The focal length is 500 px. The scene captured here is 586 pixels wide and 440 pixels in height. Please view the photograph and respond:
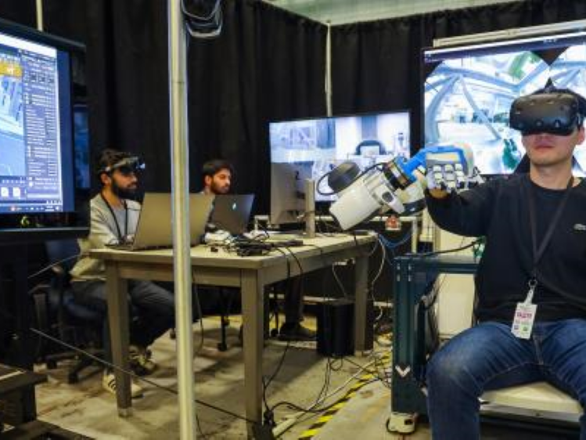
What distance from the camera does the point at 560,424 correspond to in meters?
1.89

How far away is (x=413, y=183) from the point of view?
149 cm

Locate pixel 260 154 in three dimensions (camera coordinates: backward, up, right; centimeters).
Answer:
(-448, 58, -29)

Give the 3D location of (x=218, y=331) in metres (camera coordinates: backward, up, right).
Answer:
(-3.61, -0.80, -0.53)

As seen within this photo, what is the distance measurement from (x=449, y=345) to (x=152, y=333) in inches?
69.1

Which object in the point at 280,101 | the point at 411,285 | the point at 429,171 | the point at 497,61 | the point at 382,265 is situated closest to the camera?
the point at 429,171

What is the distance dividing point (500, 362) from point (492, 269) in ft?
1.00

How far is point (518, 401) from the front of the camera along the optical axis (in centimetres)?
133

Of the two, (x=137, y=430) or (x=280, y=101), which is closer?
(x=137, y=430)

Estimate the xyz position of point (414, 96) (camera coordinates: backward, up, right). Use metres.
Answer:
(-4.56, 1.12, 1.11)

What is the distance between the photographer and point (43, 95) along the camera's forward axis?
114cm

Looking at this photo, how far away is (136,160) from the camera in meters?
2.67

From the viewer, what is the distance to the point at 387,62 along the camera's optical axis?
15.4 feet

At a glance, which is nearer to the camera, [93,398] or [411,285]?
[411,285]

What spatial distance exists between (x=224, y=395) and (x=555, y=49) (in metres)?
2.20

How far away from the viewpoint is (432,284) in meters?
1.89

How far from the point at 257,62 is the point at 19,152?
3486 mm

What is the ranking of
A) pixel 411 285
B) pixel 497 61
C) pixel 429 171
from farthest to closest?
1. pixel 497 61
2. pixel 411 285
3. pixel 429 171

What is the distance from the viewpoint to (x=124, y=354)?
83.4 inches

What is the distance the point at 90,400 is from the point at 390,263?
7.67 feet

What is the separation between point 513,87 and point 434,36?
95.4 inches

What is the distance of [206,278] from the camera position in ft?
6.44

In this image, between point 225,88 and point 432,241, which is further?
point 225,88
